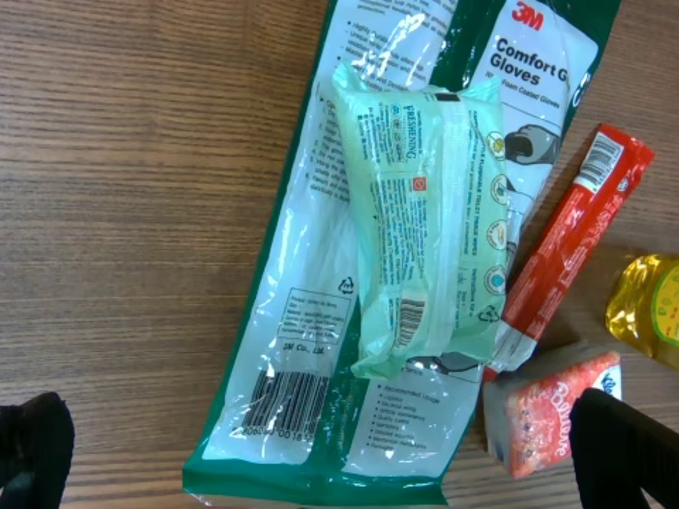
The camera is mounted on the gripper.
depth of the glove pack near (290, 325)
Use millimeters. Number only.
200
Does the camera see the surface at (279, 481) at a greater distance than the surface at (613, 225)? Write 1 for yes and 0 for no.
0
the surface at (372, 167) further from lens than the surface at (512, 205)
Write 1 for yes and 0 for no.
0
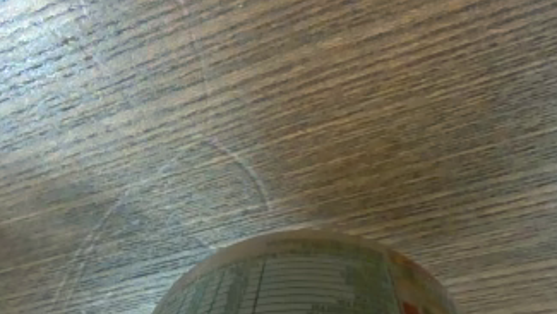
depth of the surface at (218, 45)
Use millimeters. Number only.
128
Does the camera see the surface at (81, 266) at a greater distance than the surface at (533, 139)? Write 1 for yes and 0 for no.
1
